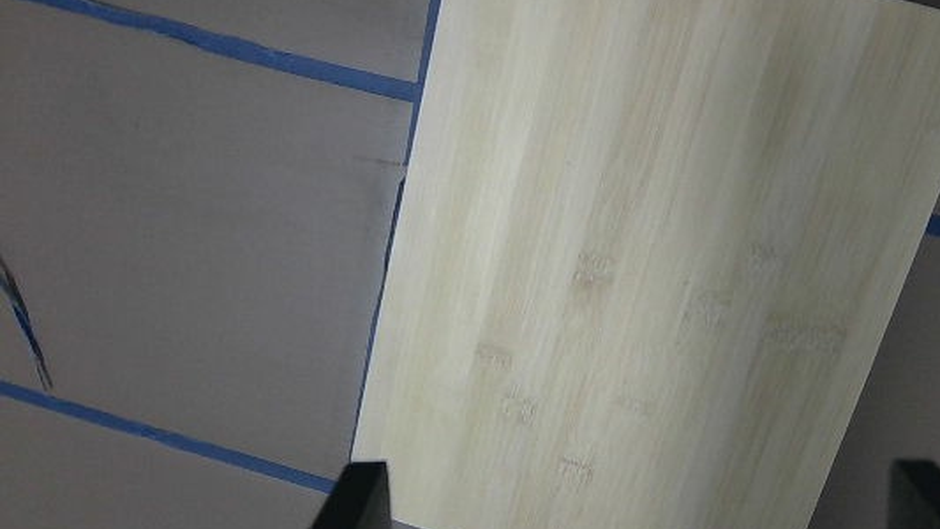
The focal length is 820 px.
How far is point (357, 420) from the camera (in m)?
0.454
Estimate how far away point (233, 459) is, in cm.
47.2
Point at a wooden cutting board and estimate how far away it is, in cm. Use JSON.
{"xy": [679, 159], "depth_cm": 38.1}
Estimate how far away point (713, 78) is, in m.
0.370
